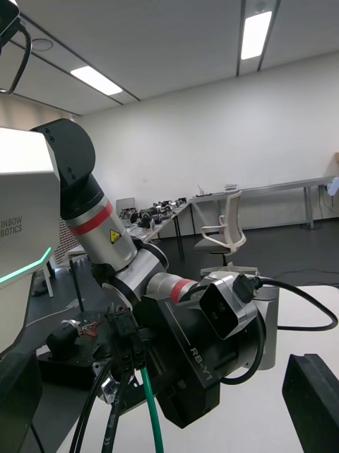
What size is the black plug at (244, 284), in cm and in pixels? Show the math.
Actual size ≈ 2.1 cm
Endpoints: (236, 277), (256, 295)
Size in pixels = √((256 - 236)² + (295 - 277)²) = 27 px
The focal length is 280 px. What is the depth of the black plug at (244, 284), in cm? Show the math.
Depth = focal length × actual size / size in pixels = 280 × 2.1 / 27 = 21.8 cm
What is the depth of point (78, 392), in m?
1.792
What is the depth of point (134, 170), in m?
5.355
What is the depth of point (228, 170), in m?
4.837
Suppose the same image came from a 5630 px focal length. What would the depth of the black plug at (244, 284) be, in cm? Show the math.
Depth = focal length × actual size / size in pixels = 5630 × 2.1 / 27 = 437.9 cm
